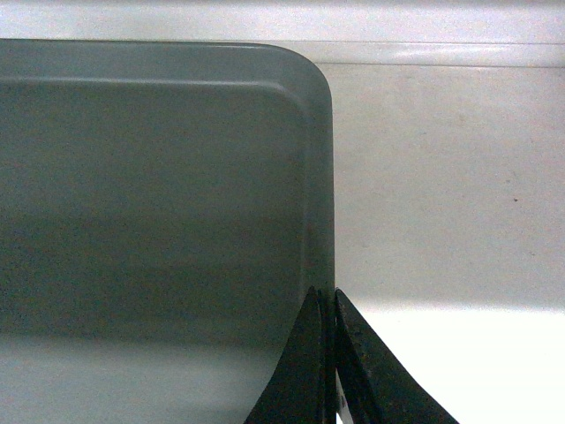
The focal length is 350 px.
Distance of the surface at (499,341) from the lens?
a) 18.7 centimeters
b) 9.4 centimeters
a) 18.7 centimeters
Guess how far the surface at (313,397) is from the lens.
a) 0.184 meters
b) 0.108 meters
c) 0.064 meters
c) 0.064 meters
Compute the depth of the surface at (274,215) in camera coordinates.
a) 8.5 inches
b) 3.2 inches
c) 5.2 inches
c) 5.2 inches
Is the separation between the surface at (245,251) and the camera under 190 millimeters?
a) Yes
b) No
a) Yes
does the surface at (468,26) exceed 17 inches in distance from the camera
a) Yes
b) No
b) No
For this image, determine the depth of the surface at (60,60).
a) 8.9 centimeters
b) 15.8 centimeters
b) 15.8 centimeters
